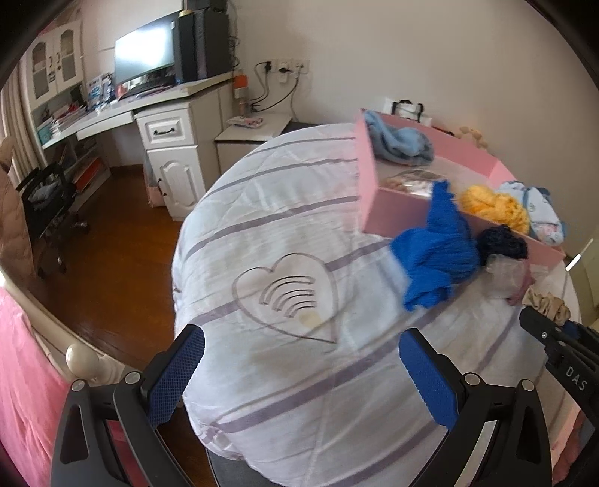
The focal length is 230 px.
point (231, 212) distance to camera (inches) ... 8.4
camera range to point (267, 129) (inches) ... 40.3
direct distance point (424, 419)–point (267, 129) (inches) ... 47.9
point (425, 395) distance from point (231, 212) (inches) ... 8.2
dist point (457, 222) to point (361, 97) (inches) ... 50.7
